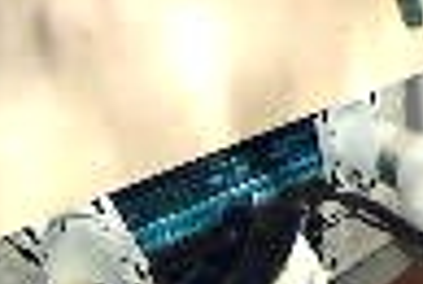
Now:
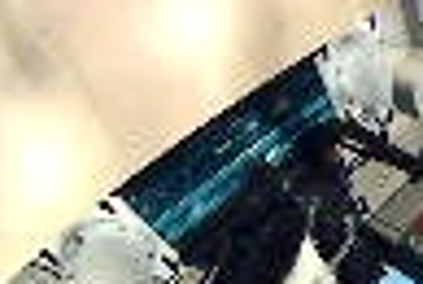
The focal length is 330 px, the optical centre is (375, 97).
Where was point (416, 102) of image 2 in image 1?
[398, 177]
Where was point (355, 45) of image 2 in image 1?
[353, 115]
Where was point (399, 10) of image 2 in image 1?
[400, 91]
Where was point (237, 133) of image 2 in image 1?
[229, 170]
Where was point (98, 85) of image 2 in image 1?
[121, 95]
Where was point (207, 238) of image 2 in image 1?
[175, 260]
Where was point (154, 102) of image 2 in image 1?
[166, 124]
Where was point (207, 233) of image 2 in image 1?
[176, 256]
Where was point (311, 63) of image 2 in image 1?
[310, 123]
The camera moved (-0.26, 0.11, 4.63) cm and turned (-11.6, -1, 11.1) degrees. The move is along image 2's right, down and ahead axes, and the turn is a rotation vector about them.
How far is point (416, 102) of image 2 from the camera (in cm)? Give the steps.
Match in image 1: (398, 177)
Lens distortion: small
Corrected for the turn = (398, 177) rotated by (11.6, 1, -11.1) degrees = (411, 103)
Shift in x = 411 - 416 = -5 px, too small to triangulate
Depth by eye ≈ 41.1 cm
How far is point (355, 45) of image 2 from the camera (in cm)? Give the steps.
Match in image 1: (353, 115)
Lens distortion: small
Corrected for the turn = (353, 115) rotated by (11.6, 1, -11.1) degrees = (356, 52)
Shift in y = 52 - 45 = 7 px, too small to triangulate
Depth by eye ≈ 50.8 cm
